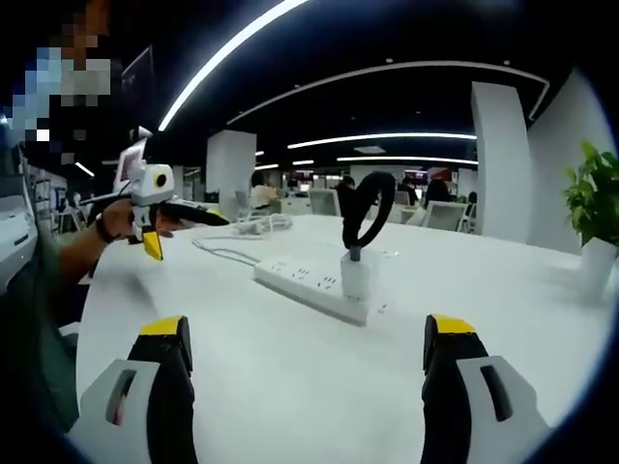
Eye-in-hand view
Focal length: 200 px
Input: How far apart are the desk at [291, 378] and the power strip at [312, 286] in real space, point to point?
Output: About 13.1 cm
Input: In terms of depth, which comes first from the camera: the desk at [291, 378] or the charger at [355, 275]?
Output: The desk
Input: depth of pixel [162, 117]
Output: About 288.8 cm
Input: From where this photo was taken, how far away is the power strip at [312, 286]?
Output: About 26.0 cm
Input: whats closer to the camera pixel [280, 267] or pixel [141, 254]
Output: Pixel [280, 267]
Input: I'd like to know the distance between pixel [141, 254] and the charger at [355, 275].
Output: About 55.4 cm
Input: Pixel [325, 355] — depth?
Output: About 17.3 cm
